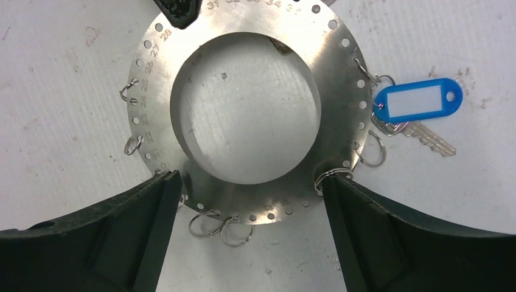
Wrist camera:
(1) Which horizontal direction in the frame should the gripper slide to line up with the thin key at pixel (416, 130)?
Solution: Right.
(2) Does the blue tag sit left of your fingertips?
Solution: No.
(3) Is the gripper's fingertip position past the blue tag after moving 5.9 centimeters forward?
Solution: Yes.
